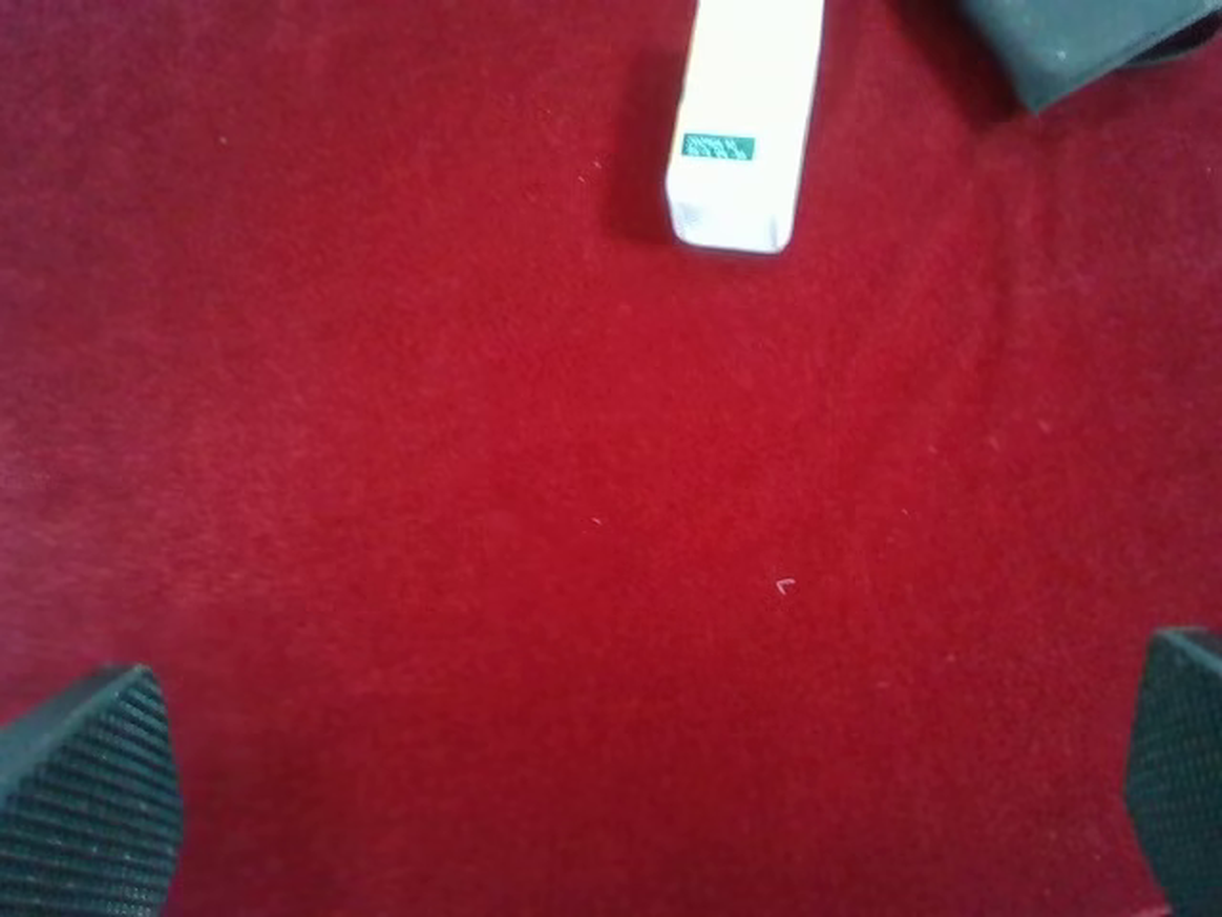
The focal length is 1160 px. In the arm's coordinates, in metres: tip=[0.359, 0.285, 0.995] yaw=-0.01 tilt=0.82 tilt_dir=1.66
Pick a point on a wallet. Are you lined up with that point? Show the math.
Wallet: at (1054, 46)
Spot straight below the gripper: (721, 877)
Offset right in the picture ~ 0.126 m
Offset up in the picture ~ 0.250 m
Picture right, in the arm's axes = (cos(yaw), sin(yaw)) = (cos(-0.01), sin(-0.01)) = (1.000, -0.010)
Picture up, in the arm's axes = (-sin(yaw), cos(yaw)) = (0.010, 1.000)
Move = offset right * picture right + offset up * picture up = 0.126 * (1.000, -0.010) + 0.250 * (0.010, 1.000) = (0.129, 0.249) m
Goal = tip + move = (0.359, 0.285) + (0.129, 0.249) = (0.488, 0.534) m
Length of the move = sqrt(0.129**2 + 0.249**2) = 0.280 m
Lined up (within 0.02 m)? 0.280 >= 0.02, so no
